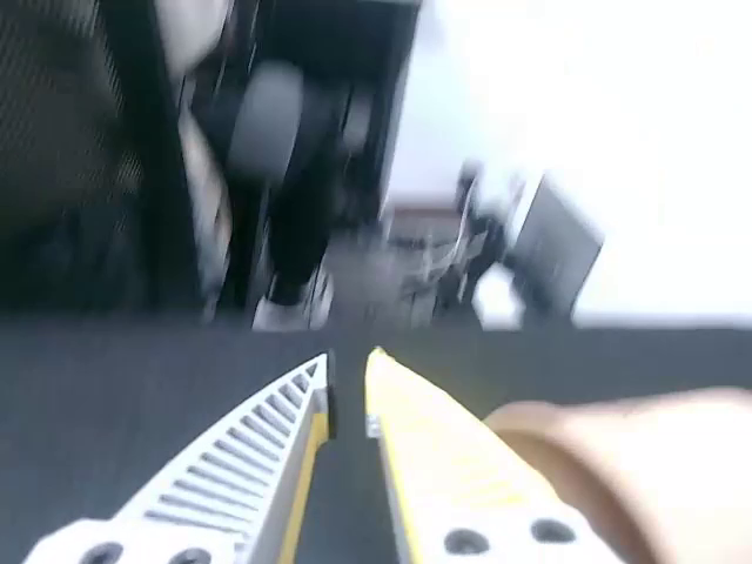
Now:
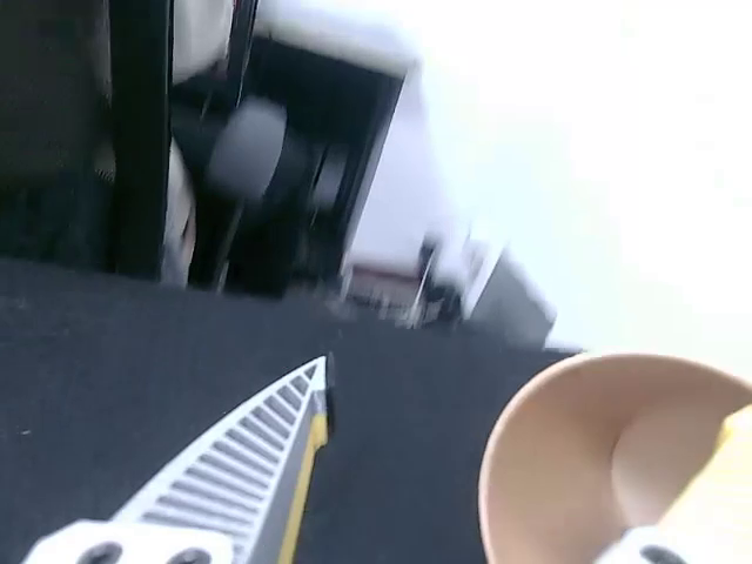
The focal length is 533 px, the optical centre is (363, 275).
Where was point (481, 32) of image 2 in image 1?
out of view
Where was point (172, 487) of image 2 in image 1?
on the gripper
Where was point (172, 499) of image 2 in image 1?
on the gripper
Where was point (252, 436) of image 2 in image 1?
on the gripper
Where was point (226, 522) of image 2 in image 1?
on the gripper
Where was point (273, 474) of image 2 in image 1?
on the gripper
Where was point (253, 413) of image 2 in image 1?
on the gripper
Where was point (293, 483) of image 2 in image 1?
on the gripper
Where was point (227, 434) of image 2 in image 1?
on the gripper
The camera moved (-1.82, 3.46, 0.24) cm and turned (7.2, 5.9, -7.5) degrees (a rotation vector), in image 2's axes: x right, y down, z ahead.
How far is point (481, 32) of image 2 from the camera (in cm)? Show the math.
In image 1: out of view, so can't triangulate
Depth ≈ 129.8 cm
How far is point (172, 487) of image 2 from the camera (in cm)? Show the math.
In image 1: it moves with the camera, so can't triangulate
Depth ≈ 8.7 cm
